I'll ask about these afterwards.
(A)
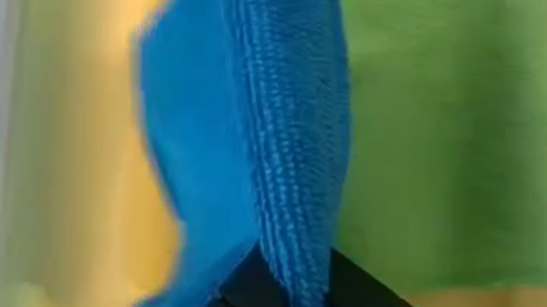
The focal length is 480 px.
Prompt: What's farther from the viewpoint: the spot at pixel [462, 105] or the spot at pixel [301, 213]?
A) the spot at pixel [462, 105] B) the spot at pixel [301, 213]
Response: A)

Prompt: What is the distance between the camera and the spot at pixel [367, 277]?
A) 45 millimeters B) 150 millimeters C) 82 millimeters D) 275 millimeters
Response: C)

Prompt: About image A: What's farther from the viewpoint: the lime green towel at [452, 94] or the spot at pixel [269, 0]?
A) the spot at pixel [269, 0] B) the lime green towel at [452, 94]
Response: B)

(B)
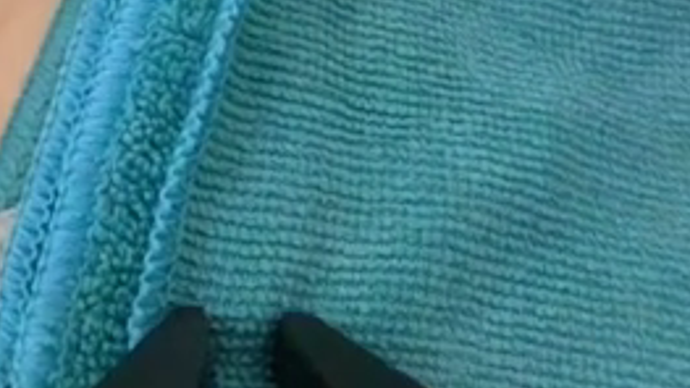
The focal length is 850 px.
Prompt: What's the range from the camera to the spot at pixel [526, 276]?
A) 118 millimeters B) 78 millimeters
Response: A)

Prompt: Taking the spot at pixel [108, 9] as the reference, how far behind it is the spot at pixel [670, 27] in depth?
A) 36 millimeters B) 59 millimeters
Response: A)

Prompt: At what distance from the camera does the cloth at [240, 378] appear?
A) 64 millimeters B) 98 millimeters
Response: B)

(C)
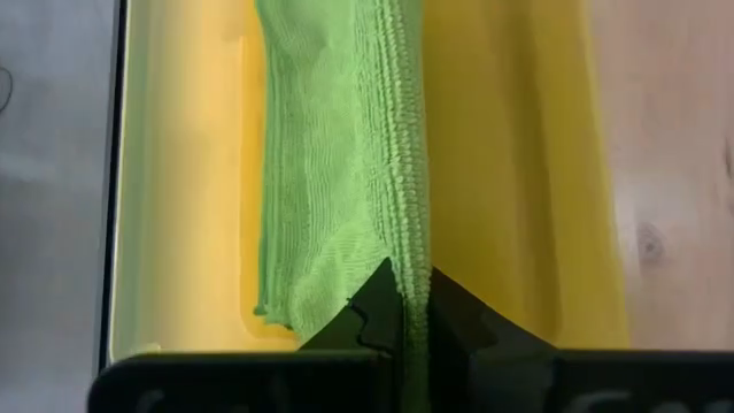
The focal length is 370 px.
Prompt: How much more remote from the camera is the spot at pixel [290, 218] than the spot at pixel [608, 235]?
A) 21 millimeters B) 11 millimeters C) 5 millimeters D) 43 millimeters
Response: D)

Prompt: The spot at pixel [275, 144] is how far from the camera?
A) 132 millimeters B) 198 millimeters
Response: B)

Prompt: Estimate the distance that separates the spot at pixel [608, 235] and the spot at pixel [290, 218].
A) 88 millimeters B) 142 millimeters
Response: B)

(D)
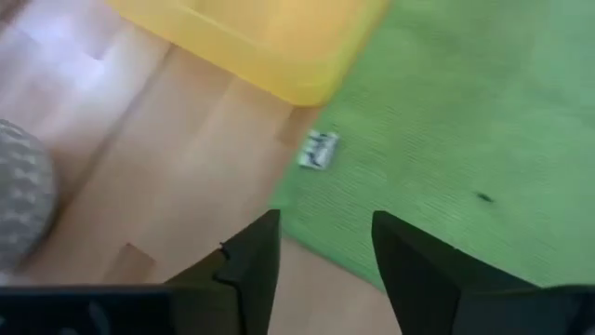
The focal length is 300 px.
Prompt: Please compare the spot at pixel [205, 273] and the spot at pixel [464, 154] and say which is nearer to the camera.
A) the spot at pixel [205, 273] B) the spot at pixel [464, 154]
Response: A)

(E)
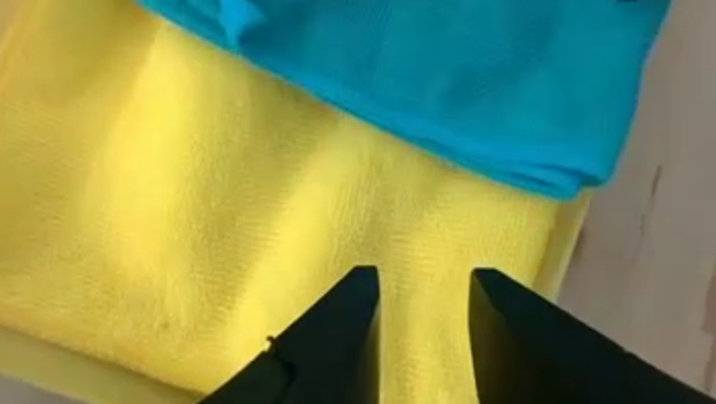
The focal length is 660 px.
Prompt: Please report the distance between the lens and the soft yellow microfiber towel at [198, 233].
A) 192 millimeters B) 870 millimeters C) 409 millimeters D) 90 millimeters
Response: A)

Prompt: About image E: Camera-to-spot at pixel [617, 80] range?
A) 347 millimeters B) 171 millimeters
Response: B)

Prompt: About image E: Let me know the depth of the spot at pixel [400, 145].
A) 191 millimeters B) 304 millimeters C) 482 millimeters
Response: A)

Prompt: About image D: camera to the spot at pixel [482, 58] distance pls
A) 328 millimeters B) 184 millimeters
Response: B)

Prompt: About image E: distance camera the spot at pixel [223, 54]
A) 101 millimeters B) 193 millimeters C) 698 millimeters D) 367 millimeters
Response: B)

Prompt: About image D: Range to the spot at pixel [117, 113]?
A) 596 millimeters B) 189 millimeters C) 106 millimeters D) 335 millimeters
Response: B)

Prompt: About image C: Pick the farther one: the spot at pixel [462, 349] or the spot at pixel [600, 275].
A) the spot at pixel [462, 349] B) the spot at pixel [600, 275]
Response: B)

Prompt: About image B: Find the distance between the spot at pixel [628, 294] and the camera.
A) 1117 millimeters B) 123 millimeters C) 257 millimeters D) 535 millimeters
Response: B)

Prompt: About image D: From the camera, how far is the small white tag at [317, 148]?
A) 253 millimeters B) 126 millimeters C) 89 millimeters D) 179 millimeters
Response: D)

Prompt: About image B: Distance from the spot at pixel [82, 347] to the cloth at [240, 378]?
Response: 19 millimeters

